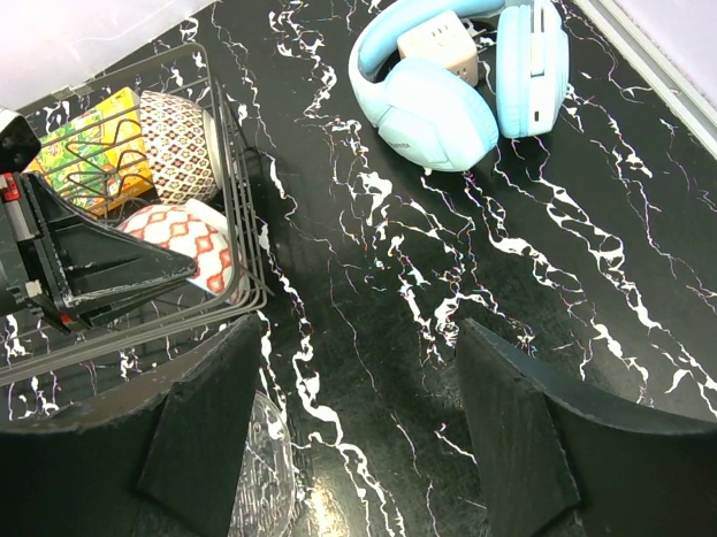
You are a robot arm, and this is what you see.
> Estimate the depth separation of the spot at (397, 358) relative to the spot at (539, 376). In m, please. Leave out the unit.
0.299
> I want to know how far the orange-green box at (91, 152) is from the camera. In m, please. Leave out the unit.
0.526
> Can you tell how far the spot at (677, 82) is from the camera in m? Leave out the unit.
0.398
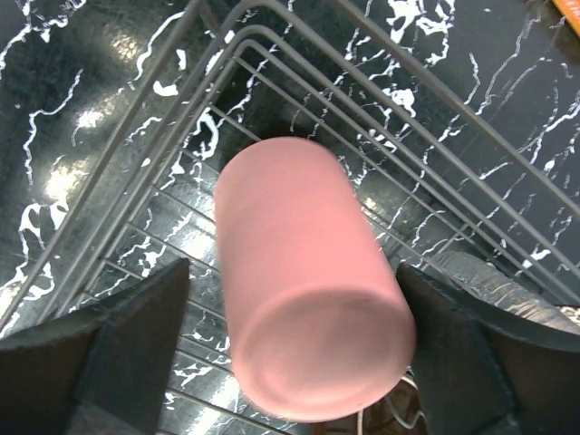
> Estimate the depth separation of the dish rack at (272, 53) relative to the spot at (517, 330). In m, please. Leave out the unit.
0.140
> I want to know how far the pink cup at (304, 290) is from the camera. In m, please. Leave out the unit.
0.105
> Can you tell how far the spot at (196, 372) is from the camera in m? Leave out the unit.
0.307
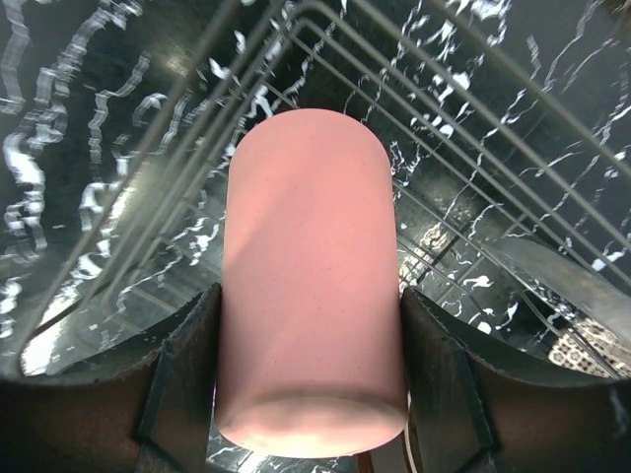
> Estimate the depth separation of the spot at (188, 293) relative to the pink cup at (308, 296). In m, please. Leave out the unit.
0.186
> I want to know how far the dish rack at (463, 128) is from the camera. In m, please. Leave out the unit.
0.265
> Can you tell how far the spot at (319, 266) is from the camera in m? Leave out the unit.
0.120
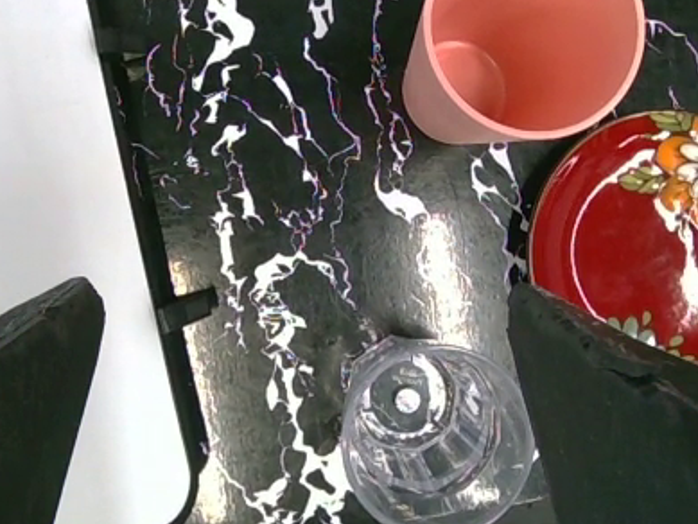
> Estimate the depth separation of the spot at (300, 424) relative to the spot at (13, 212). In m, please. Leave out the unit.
0.092
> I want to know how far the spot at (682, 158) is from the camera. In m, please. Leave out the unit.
0.397
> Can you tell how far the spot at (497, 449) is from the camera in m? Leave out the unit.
0.377
